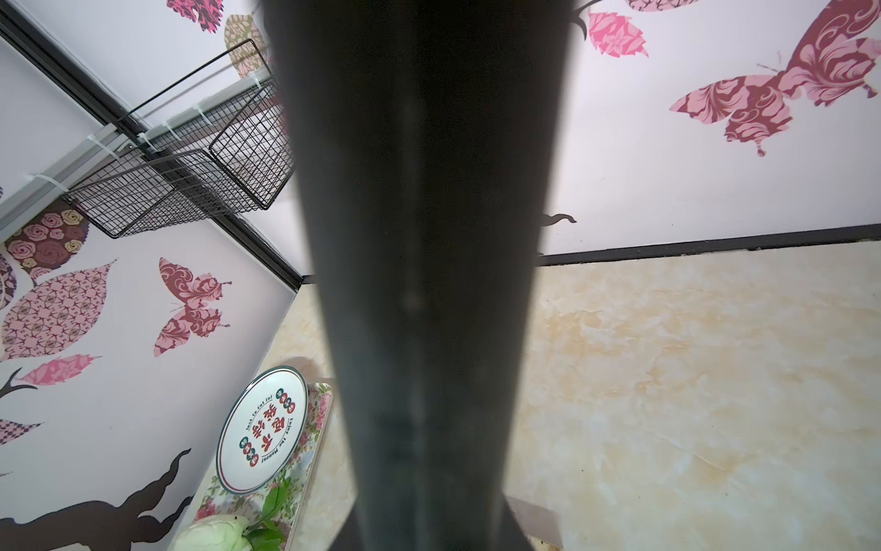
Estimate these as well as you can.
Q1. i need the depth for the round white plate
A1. 57.0 centimetres

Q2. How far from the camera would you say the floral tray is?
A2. 48.4 centimetres

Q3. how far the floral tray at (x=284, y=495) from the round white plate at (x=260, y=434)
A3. 13.0 centimetres

